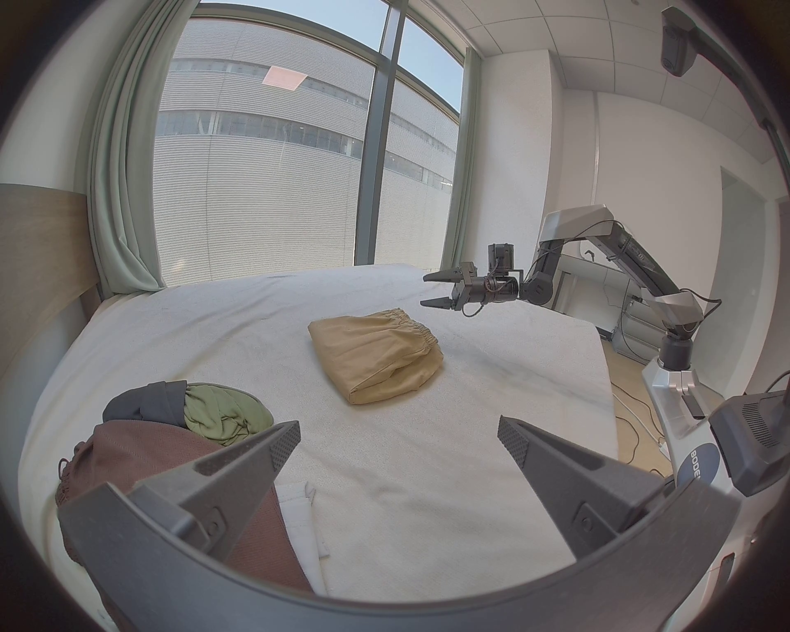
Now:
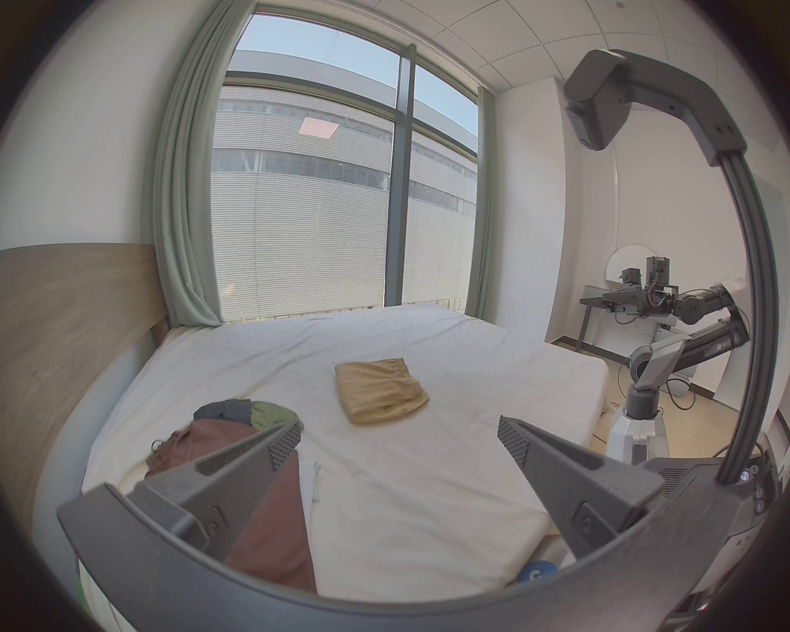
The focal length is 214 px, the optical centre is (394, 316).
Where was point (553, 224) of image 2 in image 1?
[535, 190]
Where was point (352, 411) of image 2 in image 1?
[348, 387]
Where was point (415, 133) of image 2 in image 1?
[398, 83]
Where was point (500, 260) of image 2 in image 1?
[478, 223]
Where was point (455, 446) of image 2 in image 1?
[499, 421]
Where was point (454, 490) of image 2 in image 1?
[523, 483]
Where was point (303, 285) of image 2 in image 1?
[261, 239]
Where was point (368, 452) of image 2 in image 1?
[386, 449]
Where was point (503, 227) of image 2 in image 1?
[481, 189]
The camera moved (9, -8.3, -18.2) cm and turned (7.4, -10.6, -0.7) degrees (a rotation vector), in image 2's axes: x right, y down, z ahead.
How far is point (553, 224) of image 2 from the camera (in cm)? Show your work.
Match in image 1: (535, 190)
Lens distortion: too large to triangulate
Depth ≈ 158.5 cm
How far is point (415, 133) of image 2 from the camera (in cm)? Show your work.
Match in image 1: (398, 83)
Lens distortion: too large to triangulate
Depth ≈ 156.2 cm
